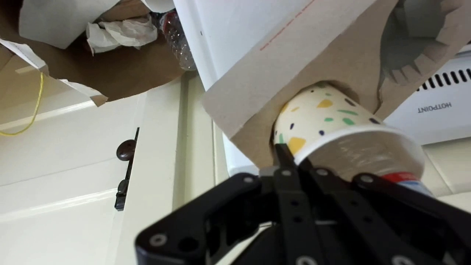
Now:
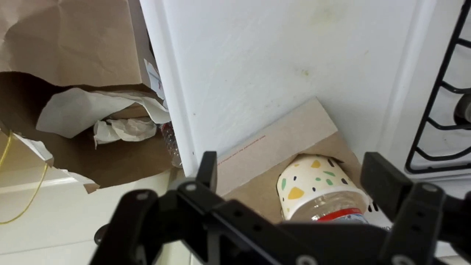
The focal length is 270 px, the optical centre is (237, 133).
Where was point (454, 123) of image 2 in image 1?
out of view
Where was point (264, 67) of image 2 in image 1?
out of view
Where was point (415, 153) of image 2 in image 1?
out of view
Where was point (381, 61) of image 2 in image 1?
out of view
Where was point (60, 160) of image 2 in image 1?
[57, 71]
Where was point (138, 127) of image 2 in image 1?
[136, 30]
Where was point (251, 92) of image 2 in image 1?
out of view
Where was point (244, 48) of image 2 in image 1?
out of view
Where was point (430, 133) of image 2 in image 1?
out of view
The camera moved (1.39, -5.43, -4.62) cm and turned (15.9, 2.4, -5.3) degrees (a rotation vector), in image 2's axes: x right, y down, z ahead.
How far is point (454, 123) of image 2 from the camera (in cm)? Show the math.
Same point in image 1: out of view, so can't triangulate
Depth ≈ 40.0 cm
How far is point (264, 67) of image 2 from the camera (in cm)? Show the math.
Same point in image 1: out of view, so can't triangulate
Depth ≈ 29.2 cm
